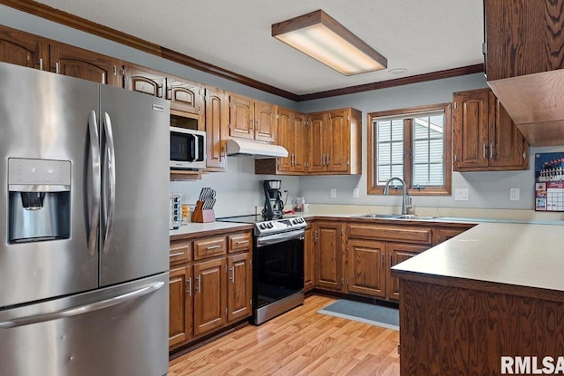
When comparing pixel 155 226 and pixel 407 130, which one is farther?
pixel 407 130

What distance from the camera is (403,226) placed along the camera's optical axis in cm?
354

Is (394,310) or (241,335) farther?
(394,310)

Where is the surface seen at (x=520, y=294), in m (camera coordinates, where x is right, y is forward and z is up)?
(0.73, 1.15, -0.32)

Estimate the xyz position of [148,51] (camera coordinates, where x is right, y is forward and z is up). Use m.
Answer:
(-1.10, 3.13, 1.12)

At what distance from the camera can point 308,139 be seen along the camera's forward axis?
4.53 m

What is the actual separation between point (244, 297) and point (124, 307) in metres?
1.28

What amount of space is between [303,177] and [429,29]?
2526 mm

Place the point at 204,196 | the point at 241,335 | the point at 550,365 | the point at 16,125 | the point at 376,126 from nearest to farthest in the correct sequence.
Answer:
1. the point at 550,365
2. the point at 16,125
3. the point at 241,335
4. the point at 204,196
5. the point at 376,126

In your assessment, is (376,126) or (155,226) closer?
(155,226)

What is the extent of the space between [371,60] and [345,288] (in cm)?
225

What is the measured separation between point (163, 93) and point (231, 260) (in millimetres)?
1395

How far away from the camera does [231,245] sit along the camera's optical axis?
3.08m

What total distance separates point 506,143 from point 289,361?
256 cm

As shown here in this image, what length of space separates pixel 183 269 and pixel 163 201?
2.06ft

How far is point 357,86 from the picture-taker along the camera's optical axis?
4392 millimetres

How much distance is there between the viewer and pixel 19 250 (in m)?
1.67

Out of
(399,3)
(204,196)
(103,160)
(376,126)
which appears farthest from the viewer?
(376,126)

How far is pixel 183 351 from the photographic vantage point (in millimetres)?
2749

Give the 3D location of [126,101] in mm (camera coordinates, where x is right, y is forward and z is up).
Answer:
(-853, 2094, 473)

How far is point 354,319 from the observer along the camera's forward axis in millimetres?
3413

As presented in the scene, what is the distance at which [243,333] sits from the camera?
10.2ft

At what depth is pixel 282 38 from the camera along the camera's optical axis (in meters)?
2.70
